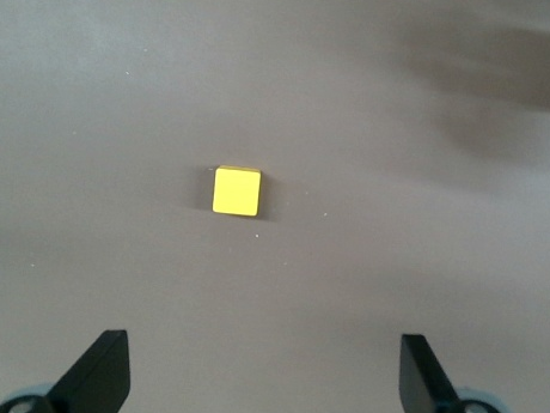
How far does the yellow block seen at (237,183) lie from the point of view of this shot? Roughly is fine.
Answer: That's 0.52 m.
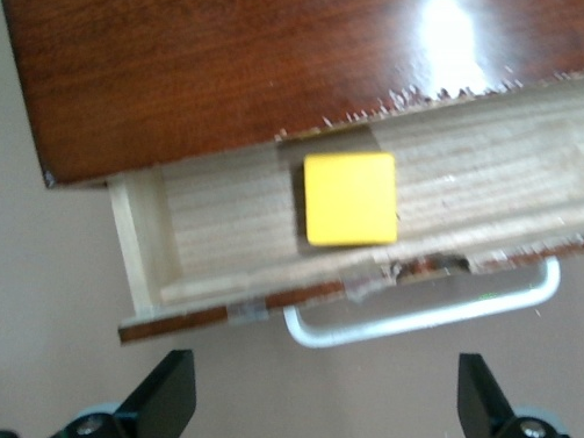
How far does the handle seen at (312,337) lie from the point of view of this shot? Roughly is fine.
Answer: That's 0.27 m.
